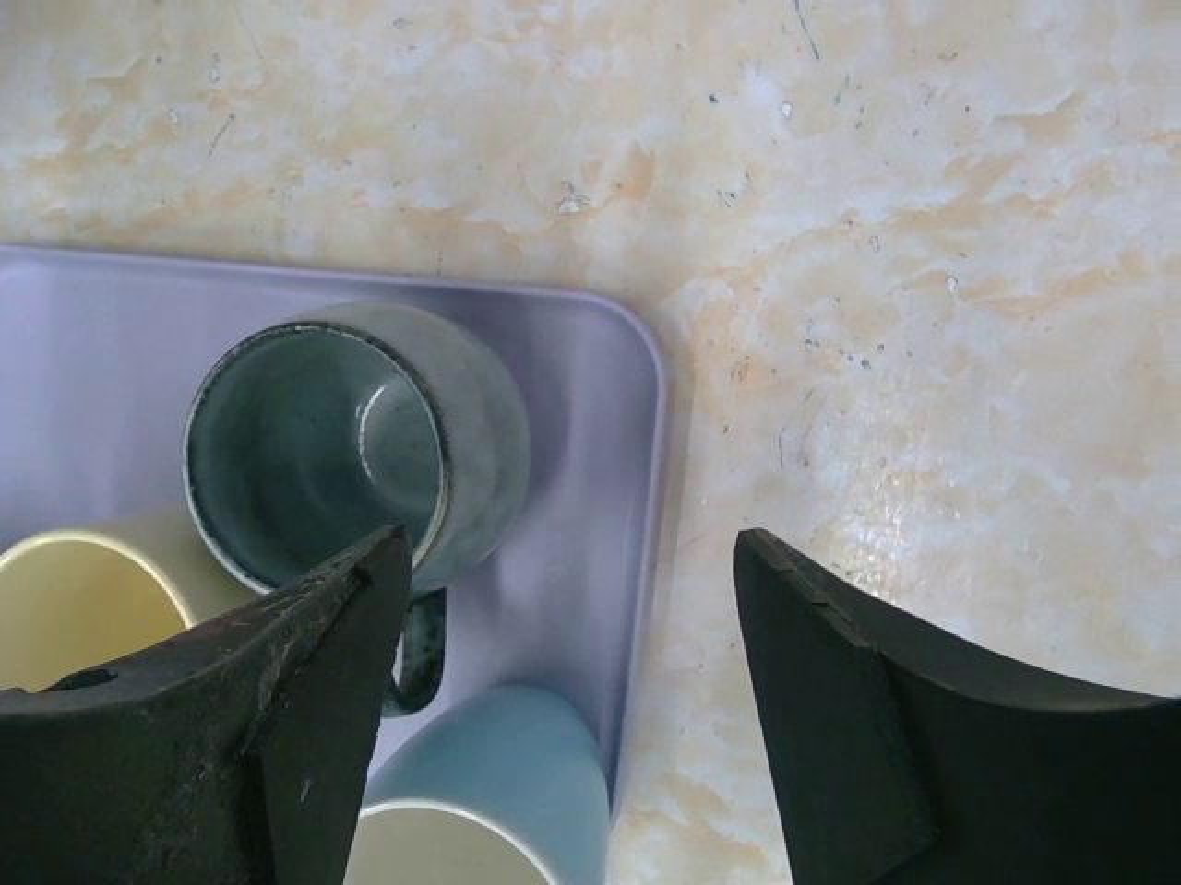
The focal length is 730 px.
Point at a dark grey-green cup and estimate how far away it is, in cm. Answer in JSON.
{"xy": [355, 419], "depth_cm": 27.8}
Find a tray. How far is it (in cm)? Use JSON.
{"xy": [113, 340], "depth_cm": 29.8}
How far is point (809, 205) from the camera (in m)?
0.255
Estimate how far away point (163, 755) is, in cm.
6.3
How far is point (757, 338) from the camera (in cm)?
26.1
